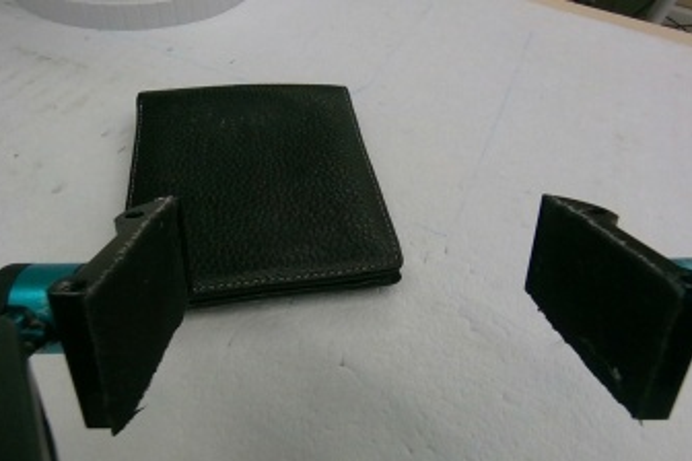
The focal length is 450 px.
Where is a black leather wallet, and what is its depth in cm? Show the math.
Position in the image: (252, 149)
Opposite edges: (128, 204), (374, 176)
Size in pixels = √((374 − 128)² + (204 − 176)²) = 248 px
Real size ≈ 9.4 cm
Distance = focal length × real size ÷ size in pixels = 450 × 9.4 ÷ 248 = 17.1 cm
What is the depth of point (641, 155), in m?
0.223
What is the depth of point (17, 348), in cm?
6.1
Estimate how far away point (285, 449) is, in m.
0.129
